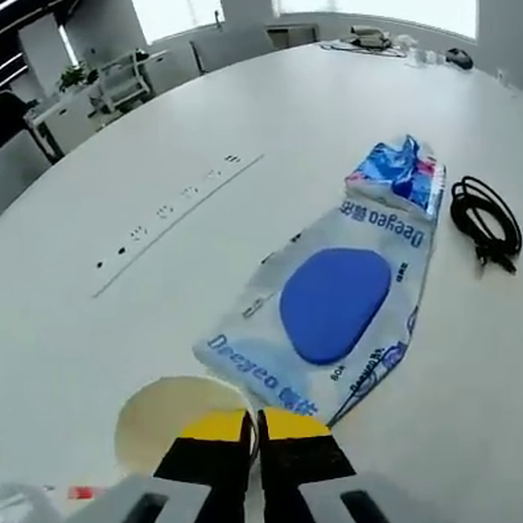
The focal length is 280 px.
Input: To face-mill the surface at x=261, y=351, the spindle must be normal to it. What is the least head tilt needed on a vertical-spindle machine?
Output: 15 deg
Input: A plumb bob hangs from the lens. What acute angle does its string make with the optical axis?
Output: 39 deg
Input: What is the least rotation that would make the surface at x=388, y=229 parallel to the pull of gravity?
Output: 55 deg
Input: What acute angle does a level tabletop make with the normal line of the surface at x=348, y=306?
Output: 87 deg
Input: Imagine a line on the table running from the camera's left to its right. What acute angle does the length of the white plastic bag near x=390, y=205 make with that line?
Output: 58 deg
